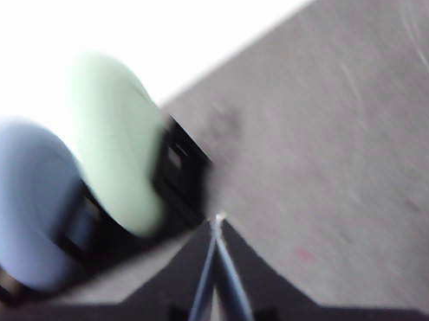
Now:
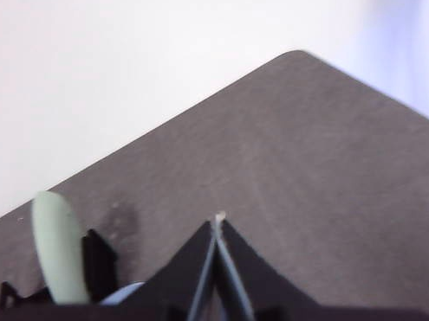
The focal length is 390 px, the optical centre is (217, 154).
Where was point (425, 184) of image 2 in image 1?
out of view
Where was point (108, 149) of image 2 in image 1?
[223, 51]
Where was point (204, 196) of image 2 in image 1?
[334, 82]
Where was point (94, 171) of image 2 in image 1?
[205, 78]
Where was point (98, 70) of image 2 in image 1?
out of view
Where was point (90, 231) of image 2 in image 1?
[170, 123]
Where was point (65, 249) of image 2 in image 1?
[109, 124]
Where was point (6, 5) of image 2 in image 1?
out of view
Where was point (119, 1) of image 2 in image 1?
out of view
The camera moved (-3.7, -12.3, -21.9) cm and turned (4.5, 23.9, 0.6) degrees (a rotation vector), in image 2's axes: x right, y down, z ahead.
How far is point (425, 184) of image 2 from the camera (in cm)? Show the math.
Match in image 1: out of view, so can't triangulate
Depth ≈ 54.9 cm
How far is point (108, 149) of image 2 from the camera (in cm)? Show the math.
Match in image 1: (223, 51)
Lens distortion: small
With the camera's turn undone = (223, 51) rotated by (-4.5, -23.9, -0.6) degrees = (52, 77)
Parallax in y = 77 - 149 = -72 px
Pixels from centre = 77 - 154 = -77 px
Depth = (focal length · move down - pixels from centre · move ahead) / parallax = (390 · (-12.3) - (-77) · (-21.9)) / (-72) = (-4797 - 1686.3) / (-72) = -6483.3 / (-72) = 90.0 cm
